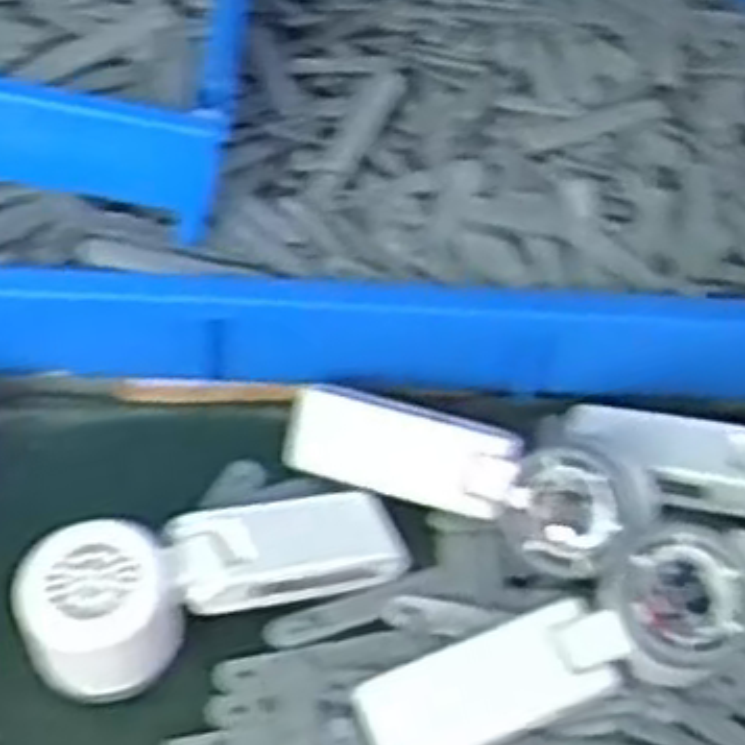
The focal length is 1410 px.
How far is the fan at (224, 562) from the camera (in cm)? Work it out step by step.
Edge pixels: (29, 660), (380, 502)
Actual size: about 16.6 cm
Size in pixels = sqrt((380 - 29)^2 + (660 - 502)^2) = 385 px
Depth = focal length * actual size / size in pixels = 1410 * 16.6 / 385 = 60.8 cm
